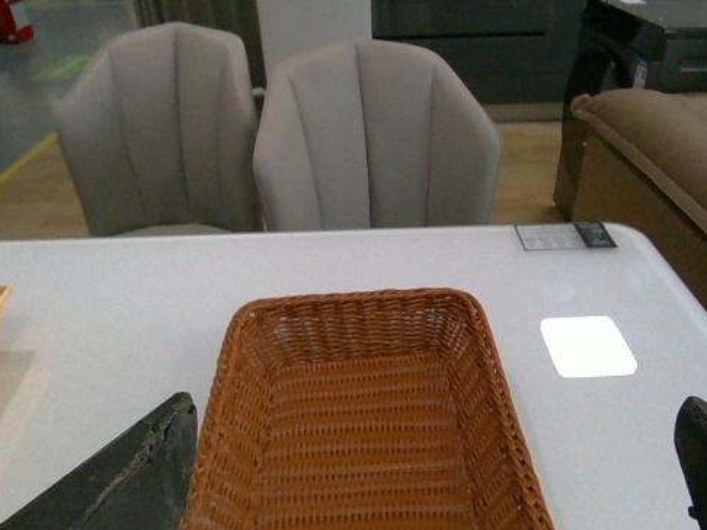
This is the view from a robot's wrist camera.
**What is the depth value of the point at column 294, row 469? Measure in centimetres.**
48.2

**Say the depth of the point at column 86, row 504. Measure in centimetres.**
7.3

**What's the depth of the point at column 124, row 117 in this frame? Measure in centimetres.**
133.1

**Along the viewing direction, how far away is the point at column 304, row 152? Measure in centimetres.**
108.2

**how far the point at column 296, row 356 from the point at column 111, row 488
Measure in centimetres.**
52.3

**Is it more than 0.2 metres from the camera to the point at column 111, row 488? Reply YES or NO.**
NO.

